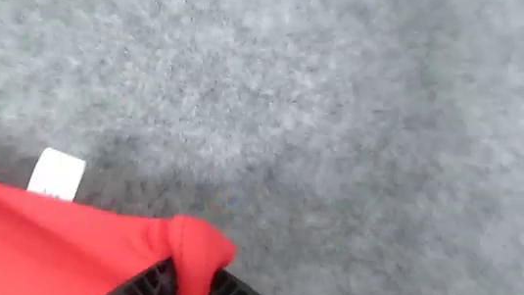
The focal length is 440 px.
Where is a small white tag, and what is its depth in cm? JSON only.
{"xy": [57, 172], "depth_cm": 16.6}
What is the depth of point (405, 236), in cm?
18.4
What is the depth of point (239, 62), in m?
0.17
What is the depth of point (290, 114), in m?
0.18
